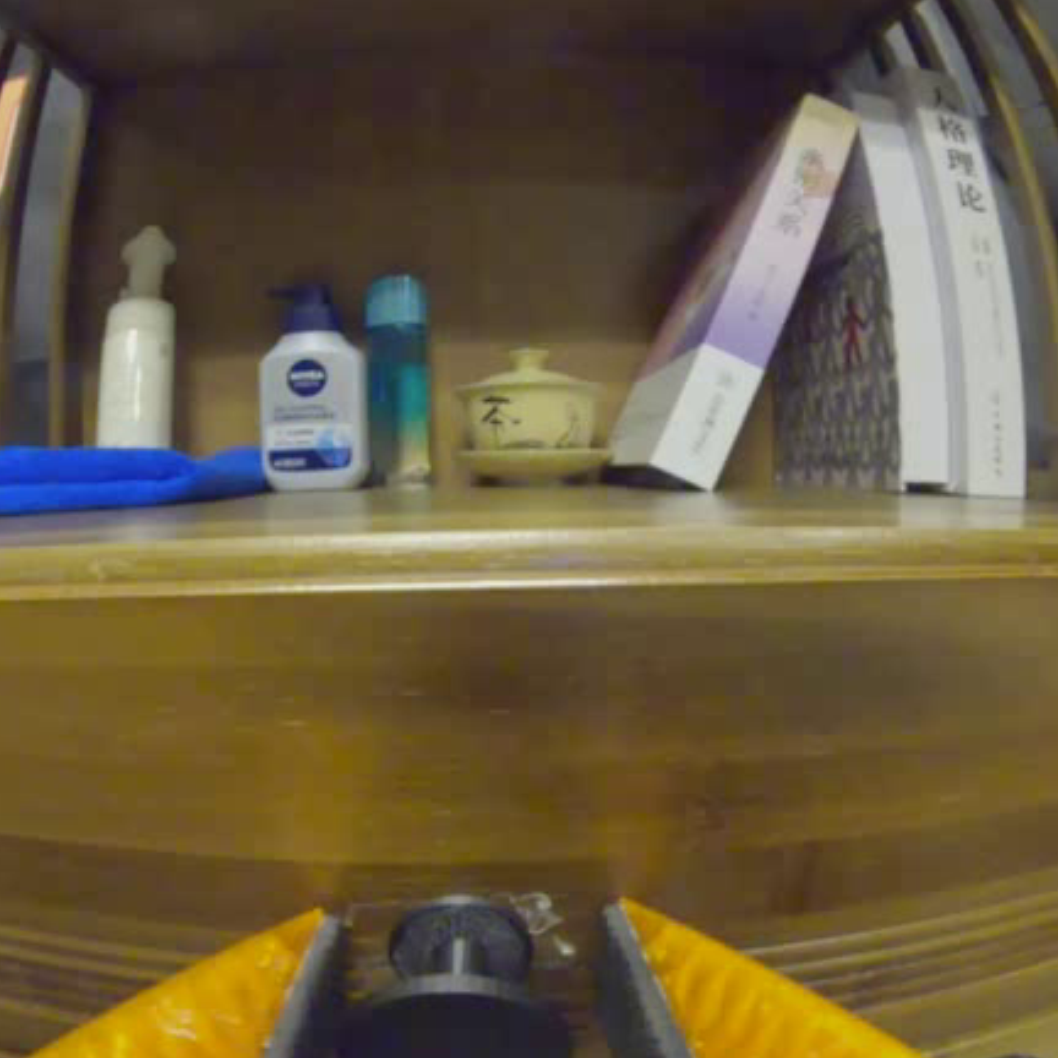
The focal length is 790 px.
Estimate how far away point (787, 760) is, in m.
0.13
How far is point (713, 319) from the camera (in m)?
0.30
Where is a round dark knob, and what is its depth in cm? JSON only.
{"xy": [456, 1042], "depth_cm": 10.5}
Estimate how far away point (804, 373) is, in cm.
40.7
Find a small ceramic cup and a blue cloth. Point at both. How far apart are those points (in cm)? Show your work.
Small ceramic cup: at (532, 410), depth ≈ 38.9 cm
Blue cloth: at (86, 478), depth ≈ 33.4 cm
Difference across the image ≈ 21.6 cm
Depth difference = 38.9 − 33.4 = 5.5 cm
Total distance = √(difference across the image² + depth difference²) = √(21.6² + 5.5²) = 22.3 cm
